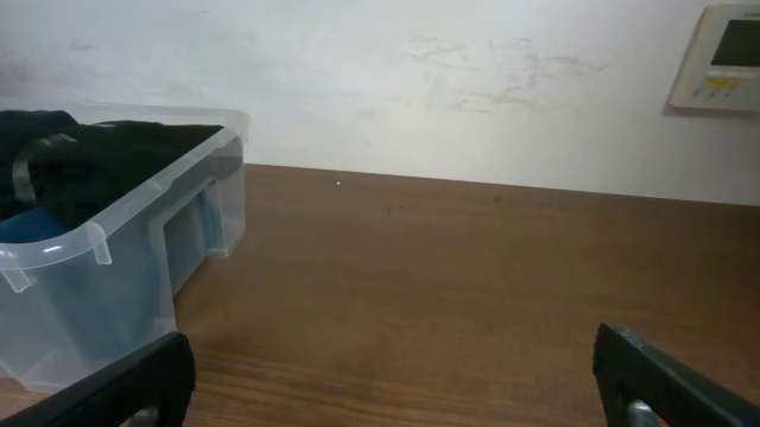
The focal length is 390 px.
Prompt: how far is the black garment at pixel (86, 171) in front of gripper along the direction its pointing
Options: 6.8 inches | 10.0 inches | 4.6 inches
Response: 6.8 inches

Prompt: Exercise: find the lateral displacement from the fingertips to the black garment at pixel (86, 171).
Options: right: 7.8 inches | left: 7.8 inches
Response: left: 7.8 inches

Prompt: The container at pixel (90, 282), left or right of the fingertips, and how much?
Options: right: 6.9 inches | left: 6.9 inches
Response: left: 6.9 inches

Prompt: The container — depth?
Options: 6.1 inches | 9.2 inches
Response: 9.2 inches

